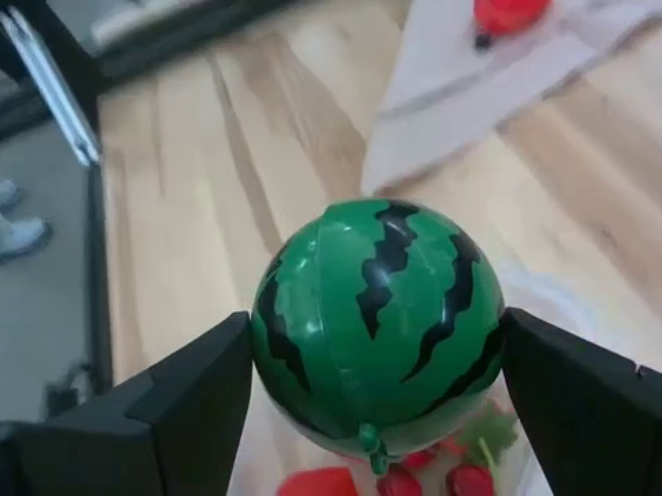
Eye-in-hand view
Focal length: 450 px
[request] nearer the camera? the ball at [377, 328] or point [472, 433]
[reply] Should be the ball at [377, 328].
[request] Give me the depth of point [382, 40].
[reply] 43.6 centimeters.
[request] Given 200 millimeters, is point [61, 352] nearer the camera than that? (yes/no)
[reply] no
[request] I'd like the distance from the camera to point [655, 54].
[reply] It's roughly 33.5 centimeters from the lens.
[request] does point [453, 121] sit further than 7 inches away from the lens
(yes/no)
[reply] yes
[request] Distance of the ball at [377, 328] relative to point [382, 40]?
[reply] Somewhere around 41.6 centimeters.
